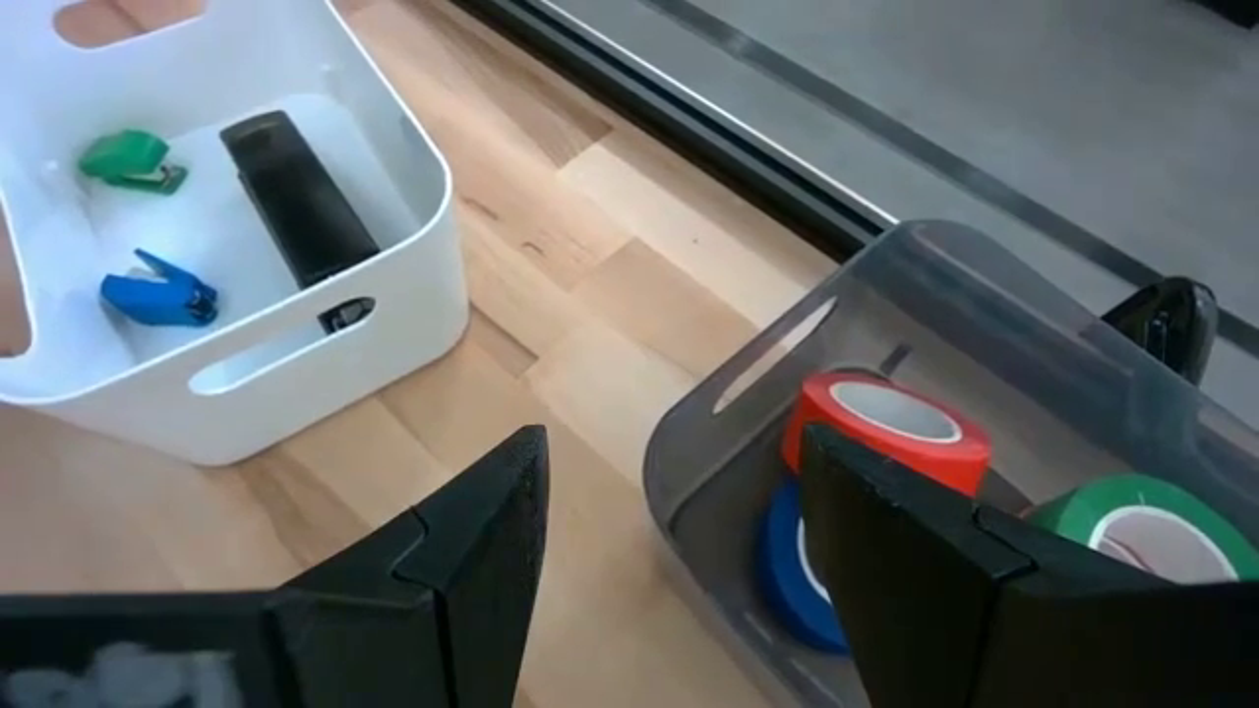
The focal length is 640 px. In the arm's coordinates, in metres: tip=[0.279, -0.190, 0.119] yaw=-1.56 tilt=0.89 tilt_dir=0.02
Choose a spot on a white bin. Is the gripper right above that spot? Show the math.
White bin: pixel (207, 392)
Going straight down, the gripper lands at: (660, 597)
Offset right in the picture ≈ -0.140 m
Offset up in the picture ≈ 0.050 m
Picture right, in the arm's axes = (cos(yaw), sin(yaw)) = (cos(-1.56), sin(-1.56)) = (0.011, -1.000)
Picture up, in the arm's axes = (-sin(yaw), cos(yaw)) = (1.000, 0.011)
Move = offset right × picture right + offset up × picture up = -0.140 × (0.011, -1.000) + 0.050 × (1.000, 0.011) = (0.048, 0.141) m
Target = tip + move = (0.279, -0.190) + (0.048, 0.141) = (0.327, -0.049) m
Length of the move = √(0.048² + 0.141²) = 0.149 m
Lined up (within 0.02 m)? 0.149 ≥ 0.02, so no
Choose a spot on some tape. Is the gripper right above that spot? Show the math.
Tape: pixel (880, 413)
Going straight down, the gripper lands at: (660, 597)
Offset right in the picture ≈ 0.072 m
Offset up in the picture ≈ 0.048 m
Picture right, in the arm's axes = (cos(yaw), sin(yaw)) = (cos(-1.56), sin(-1.56)) = (0.011, -1.000)
Picture up, in the arm's axes = (-sin(yaw), cos(yaw)) = (1.000, 0.011)
Move = offset right × picture right + offset up × picture up = 0.072 × (0.011, -1.000) + 0.048 × (1.000, 0.011) = (0.049, -0.071) m
Target = tip + move = (0.279, -0.190) + (0.049, -0.071) = (0.328, -0.261) m
Length of the move = √(0.049² + (-0.071)²) = 0.086 m
Lined up (within 0.02 m)? 0.086 ≥ 0.02, so no
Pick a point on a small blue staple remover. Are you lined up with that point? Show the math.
Small blue staple remover: pixel (168, 297)
Going straight down, the gripper lands at: (660, 597)
Offset right in the picture ≈ -0.191 m
Offset up in the picture ≈ 0.106 m
Picture right, in the arm's axes = (cos(yaw), sin(yaw)) = (cos(-1.56), sin(-1.56)) = (0.011, -1.000)
Picture up, in the arm's axes = (-sin(yaw), cos(yaw)) = (1.000, 0.011)
Move = offset right × picture right + offset up × picture up = -0.191 × (0.011, -1.000) + 0.106 × (1.000, 0.011) = (0.104, 0.192) m
Target = tip + move = (0.279, -0.190) + (0.104, 0.192) = (0.383, 0.002) m
Length of the move = √(0.104² + 0.192²) = 0.218 m
Lined up (within 0.02 m)? 0.218 ≥ 0.02, so no
